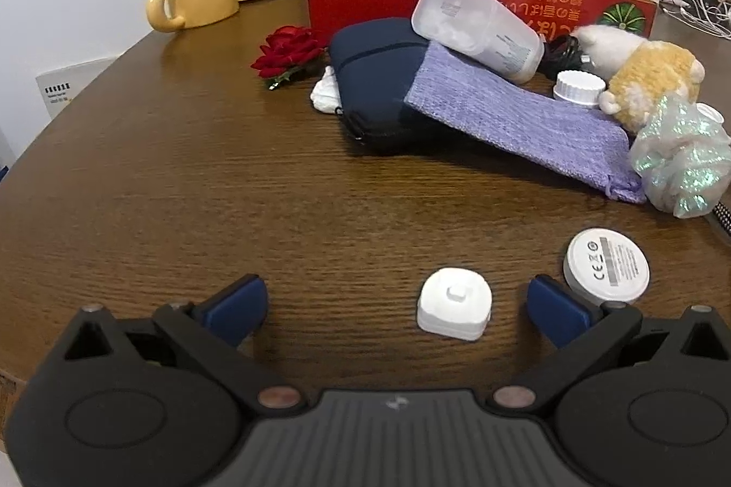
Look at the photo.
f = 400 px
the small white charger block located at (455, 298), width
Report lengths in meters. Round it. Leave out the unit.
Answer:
0.03
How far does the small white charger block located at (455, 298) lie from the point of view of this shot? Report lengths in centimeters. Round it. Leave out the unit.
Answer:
14
